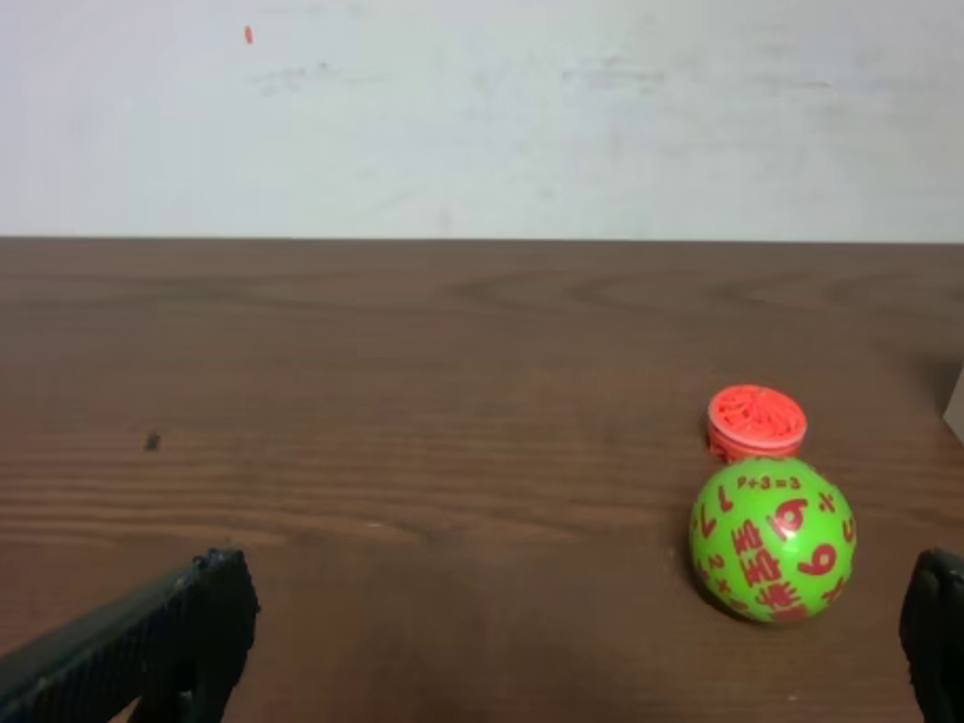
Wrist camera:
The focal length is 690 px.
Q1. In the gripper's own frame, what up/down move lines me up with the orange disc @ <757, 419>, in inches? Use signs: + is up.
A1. -4.9

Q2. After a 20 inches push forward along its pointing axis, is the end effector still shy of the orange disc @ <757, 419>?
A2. No.

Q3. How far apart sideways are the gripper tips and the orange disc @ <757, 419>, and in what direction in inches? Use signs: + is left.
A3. -4.0

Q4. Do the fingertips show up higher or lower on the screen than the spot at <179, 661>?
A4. Higher.

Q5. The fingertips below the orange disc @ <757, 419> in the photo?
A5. Yes.

